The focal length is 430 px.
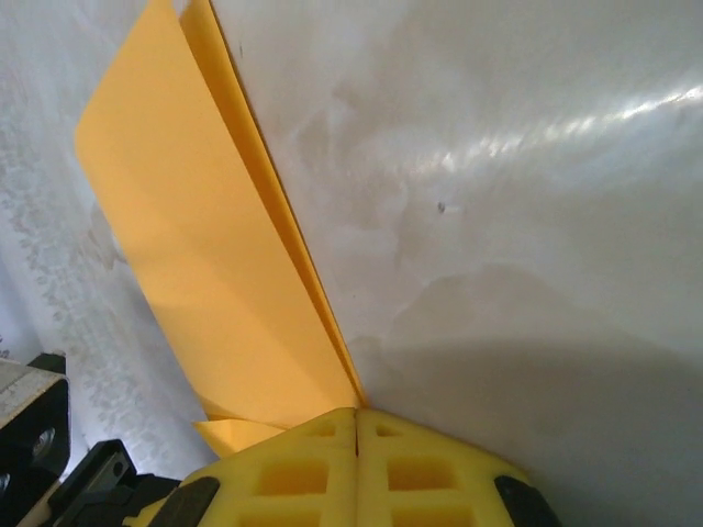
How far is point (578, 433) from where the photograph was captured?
5.8cm

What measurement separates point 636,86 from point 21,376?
6.47 inches

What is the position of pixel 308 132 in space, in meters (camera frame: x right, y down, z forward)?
(-0.008, -0.023, 0.074)

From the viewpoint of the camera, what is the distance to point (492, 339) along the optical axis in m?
0.06

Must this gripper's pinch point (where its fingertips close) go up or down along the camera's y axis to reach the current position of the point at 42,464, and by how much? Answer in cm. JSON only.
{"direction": "down", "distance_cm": 2.9}

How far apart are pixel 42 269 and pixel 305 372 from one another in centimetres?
35.4

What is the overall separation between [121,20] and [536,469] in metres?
0.13

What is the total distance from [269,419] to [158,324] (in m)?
0.08

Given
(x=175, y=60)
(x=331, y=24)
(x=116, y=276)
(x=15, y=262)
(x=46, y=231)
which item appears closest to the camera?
(x=331, y=24)

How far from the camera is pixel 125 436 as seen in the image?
1.159 ft

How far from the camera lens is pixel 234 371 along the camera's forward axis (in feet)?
0.43

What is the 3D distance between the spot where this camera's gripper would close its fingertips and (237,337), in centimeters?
4.5

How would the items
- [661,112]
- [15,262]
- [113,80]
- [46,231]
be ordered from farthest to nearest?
[15,262], [46,231], [113,80], [661,112]

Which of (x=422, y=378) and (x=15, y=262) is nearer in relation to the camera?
(x=422, y=378)

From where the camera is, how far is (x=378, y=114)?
0.06m

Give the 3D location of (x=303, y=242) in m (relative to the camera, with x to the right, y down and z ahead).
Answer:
(-0.010, -0.005, 0.086)

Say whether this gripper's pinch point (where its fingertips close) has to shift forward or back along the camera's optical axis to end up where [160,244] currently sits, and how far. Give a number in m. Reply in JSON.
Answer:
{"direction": "forward", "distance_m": 0.041}

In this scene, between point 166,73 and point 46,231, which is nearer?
point 166,73

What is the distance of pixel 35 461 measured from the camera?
0.14 m

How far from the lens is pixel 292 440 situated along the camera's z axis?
75 mm

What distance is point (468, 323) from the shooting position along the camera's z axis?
0.07m

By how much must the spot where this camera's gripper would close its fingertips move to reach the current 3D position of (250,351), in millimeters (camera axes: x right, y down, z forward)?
(-28, -13, 24)

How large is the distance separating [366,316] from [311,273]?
1.5cm

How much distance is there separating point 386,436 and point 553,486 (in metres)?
0.03

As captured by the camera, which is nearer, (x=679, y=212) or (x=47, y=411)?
(x=679, y=212)

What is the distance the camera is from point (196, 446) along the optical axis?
20.3 centimetres

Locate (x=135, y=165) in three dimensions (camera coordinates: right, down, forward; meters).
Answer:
(-0.064, -0.030, 0.127)
